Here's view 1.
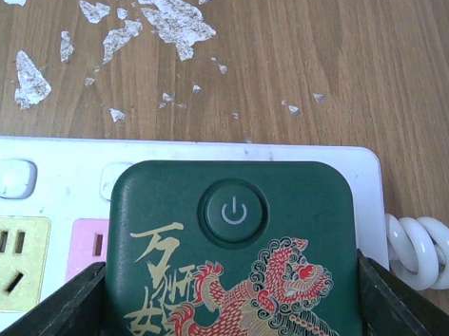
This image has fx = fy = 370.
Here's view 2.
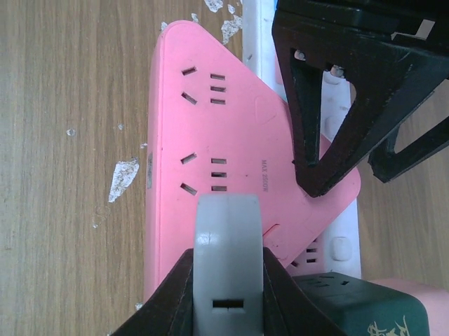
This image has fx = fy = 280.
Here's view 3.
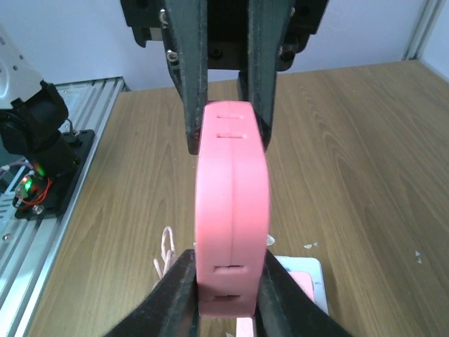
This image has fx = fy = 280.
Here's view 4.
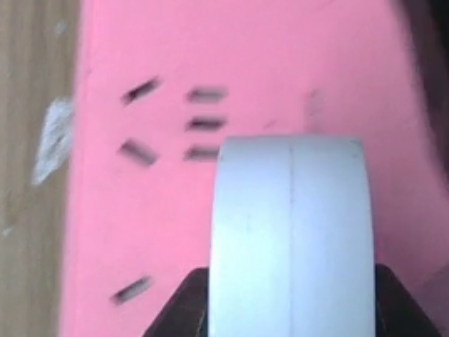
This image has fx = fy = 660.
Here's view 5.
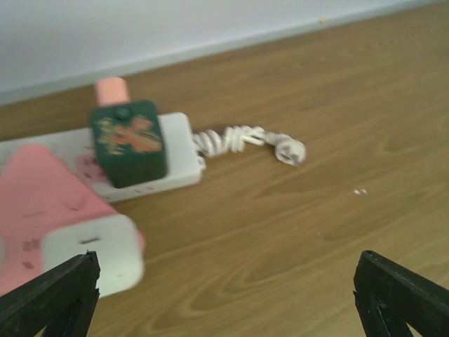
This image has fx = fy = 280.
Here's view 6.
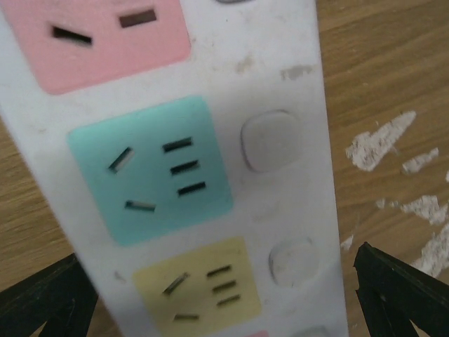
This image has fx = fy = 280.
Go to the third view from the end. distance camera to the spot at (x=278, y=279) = 2.7 inches
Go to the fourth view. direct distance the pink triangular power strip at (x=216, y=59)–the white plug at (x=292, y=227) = 3.3 inches
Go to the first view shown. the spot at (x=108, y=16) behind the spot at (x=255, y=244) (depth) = 4.8 inches
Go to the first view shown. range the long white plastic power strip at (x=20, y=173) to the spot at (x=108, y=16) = 4.1 inches
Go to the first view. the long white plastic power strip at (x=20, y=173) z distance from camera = 5.7 inches
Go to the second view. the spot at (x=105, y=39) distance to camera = 6.9 inches
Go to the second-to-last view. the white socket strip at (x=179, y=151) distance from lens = 11.3 inches
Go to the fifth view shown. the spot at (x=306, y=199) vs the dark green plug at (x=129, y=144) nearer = the dark green plug at (x=129, y=144)
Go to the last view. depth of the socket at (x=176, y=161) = 2.7 inches
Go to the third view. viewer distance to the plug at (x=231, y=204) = 2.4 inches
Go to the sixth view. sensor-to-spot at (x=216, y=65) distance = 2.5 inches
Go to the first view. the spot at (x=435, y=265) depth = 5.5 inches
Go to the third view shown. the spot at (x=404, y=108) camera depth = 20.0 inches
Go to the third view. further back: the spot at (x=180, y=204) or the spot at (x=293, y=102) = the spot at (x=293, y=102)
